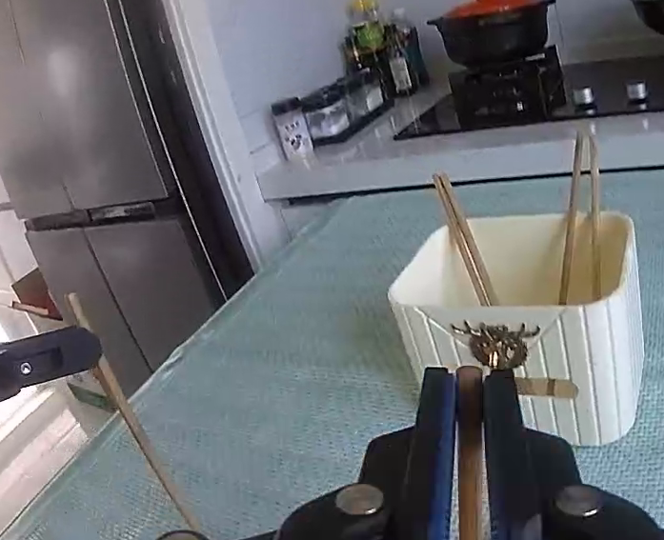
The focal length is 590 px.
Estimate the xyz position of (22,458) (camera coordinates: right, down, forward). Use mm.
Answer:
(-1403, 825, 2233)

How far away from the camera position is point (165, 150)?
1.083 meters

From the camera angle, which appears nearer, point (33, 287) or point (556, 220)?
point (556, 220)

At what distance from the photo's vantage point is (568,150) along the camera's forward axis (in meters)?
0.758

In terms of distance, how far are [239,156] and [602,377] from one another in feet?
2.711

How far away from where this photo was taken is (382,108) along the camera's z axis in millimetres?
1252

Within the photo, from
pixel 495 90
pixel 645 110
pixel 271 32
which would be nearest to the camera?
pixel 645 110

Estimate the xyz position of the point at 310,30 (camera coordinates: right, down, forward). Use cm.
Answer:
(-6.4, -51.6, 120.7)

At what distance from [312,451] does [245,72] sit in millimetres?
778

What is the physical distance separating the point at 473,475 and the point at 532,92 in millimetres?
984

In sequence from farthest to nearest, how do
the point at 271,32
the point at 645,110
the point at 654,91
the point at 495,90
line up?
the point at 271,32, the point at 495,90, the point at 654,91, the point at 645,110

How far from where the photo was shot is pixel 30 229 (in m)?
1.621

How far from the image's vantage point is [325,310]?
2.238ft

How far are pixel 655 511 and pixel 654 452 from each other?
0.053 metres

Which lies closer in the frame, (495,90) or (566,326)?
(566,326)

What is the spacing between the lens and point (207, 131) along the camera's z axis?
99.4cm

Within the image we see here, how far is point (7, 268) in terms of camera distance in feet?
8.560

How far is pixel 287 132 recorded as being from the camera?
106.5cm

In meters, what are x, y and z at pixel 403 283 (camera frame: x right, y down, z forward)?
(0.051, 0.010, 0.422)

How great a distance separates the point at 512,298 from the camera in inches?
18.33

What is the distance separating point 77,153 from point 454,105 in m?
0.866

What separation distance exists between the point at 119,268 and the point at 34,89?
49.1 centimetres

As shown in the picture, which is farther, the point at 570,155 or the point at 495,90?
the point at 495,90
